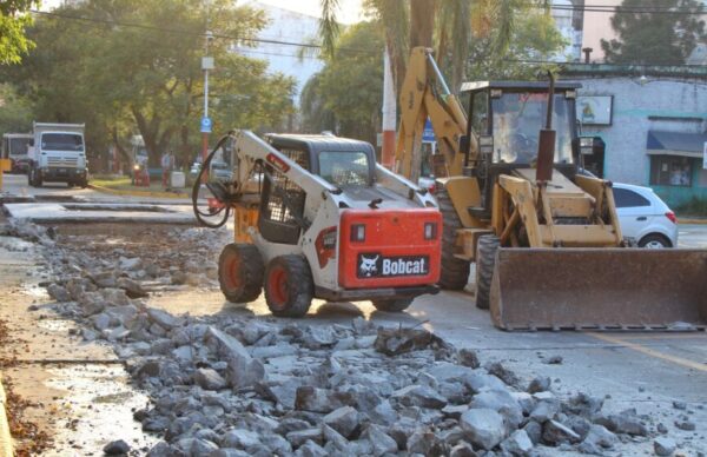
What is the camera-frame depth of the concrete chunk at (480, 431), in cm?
618.4
